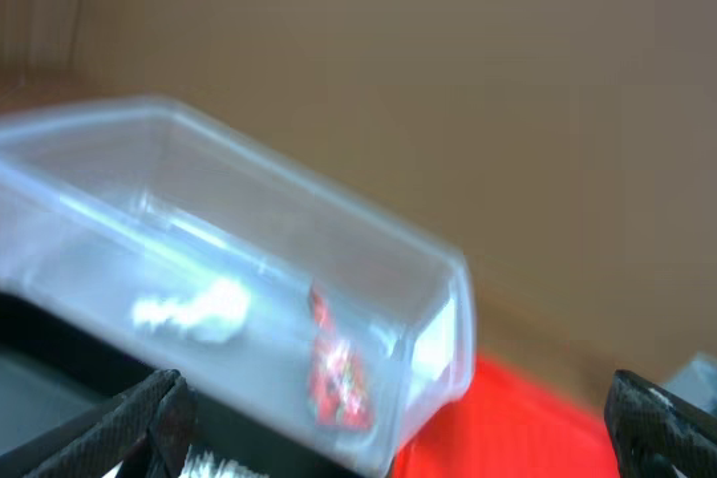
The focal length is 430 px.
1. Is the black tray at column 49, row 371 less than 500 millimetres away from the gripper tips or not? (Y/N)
Y
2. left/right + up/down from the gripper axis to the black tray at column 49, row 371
left: 204 millimetres, down: 106 millimetres
